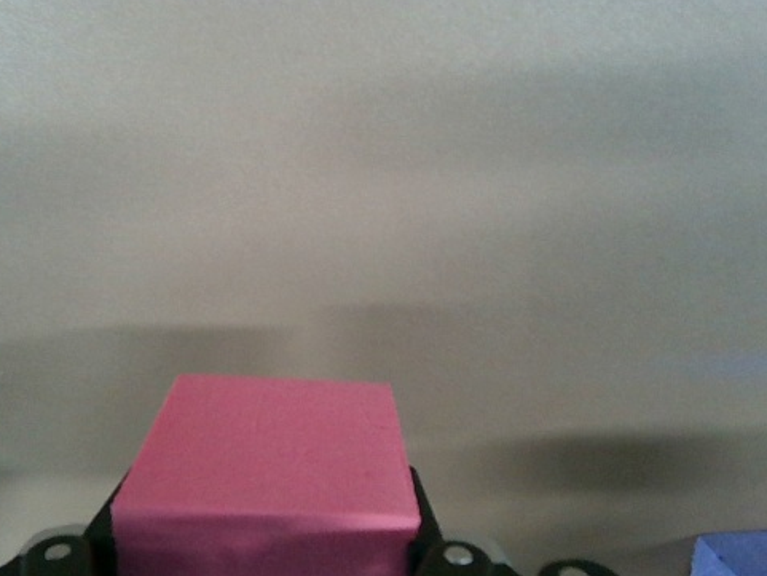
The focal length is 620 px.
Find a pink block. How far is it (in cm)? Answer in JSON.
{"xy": [267, 519], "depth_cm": 11.7}
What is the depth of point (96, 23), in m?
0.204
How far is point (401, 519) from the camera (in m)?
0.120
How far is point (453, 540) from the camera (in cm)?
11.8
